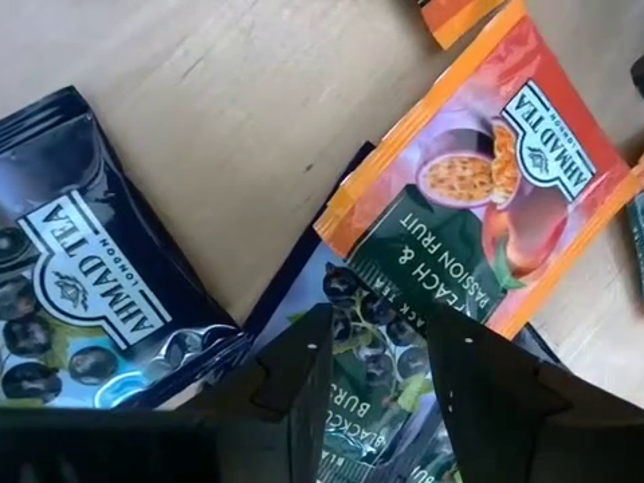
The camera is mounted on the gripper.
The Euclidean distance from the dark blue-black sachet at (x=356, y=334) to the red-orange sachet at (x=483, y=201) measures 47 millimeters.
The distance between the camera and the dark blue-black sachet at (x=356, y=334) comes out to 109 millimeters.
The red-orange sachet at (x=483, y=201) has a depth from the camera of 111 millimeters.
